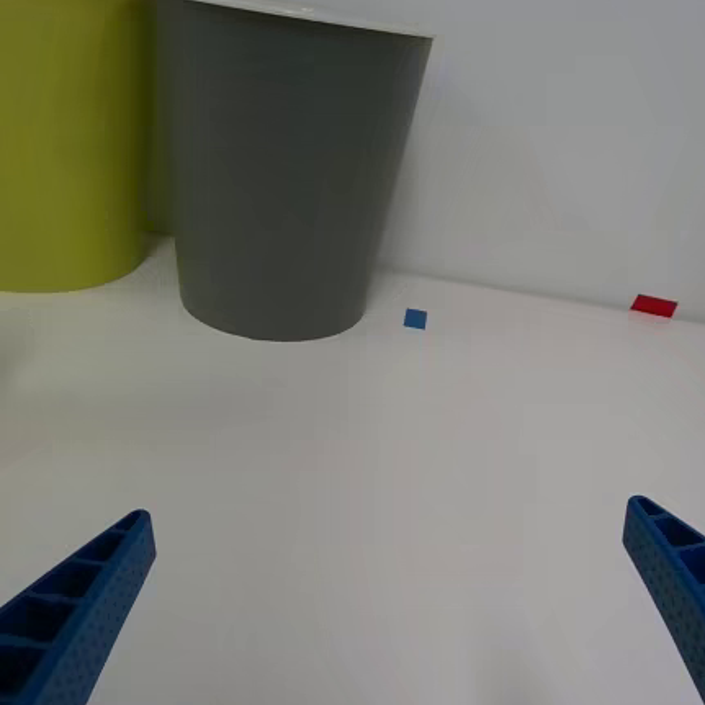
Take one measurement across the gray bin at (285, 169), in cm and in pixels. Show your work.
Real size ~ 16.1 cm
Edges: (170, 161), (390, 195)
Apparent size = sqrt((390 - 170)**2 + (195 - 161)**2) = 223 px
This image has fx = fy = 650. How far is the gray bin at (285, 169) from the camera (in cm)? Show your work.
Distance = focal length * real size / apparent size = 650 * 16.1 / 223 = 46.9 cm
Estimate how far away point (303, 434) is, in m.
0.400
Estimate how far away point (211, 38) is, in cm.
39.5
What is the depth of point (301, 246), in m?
0.463
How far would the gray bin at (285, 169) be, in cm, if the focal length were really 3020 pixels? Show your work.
Distance = focal length * real size / apparent size = 3020 * 16.1 / 223 = 218.0 cm
